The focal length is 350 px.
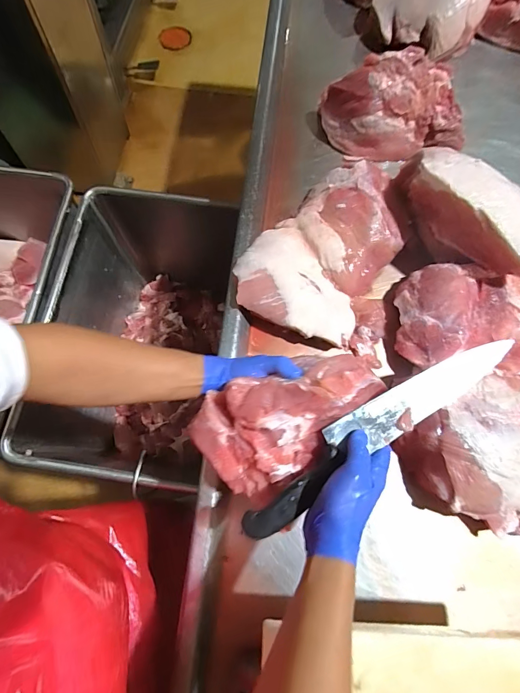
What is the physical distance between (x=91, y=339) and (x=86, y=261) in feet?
1.832

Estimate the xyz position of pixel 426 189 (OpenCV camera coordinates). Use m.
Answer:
(0.243, -0.231, 0.517)

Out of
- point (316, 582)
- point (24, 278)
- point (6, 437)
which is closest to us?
point (316, 582)

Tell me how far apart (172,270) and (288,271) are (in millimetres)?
739

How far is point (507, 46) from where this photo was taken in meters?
0.743

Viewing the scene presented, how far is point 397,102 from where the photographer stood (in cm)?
58.7

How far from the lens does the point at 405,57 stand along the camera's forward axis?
0.650 m

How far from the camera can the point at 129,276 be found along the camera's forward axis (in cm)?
116.0

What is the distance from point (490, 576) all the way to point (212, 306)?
1006 millimetres

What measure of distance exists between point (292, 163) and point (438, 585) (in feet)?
2.314

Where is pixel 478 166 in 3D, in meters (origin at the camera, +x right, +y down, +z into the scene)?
(0.304, -0.252, 0.492)

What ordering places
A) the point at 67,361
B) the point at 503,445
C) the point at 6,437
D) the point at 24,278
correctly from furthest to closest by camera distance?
the point at 24,278
the point at 6,437
the point at 503,445
the point at 67,361

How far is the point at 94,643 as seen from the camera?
28.7cm

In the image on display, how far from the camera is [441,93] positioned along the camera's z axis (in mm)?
621

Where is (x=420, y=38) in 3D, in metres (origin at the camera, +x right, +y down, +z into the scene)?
(0.312, -0.600, 0.687)

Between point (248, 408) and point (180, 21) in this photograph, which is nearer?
point (248, 408)

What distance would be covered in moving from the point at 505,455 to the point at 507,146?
0.602m

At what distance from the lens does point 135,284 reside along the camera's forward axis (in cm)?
117.8

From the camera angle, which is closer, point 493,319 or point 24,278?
point 493,319

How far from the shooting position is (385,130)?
0.624 meters

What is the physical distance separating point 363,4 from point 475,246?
2.173 ft

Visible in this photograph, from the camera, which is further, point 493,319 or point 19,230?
point 19,230

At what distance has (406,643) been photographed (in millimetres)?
346
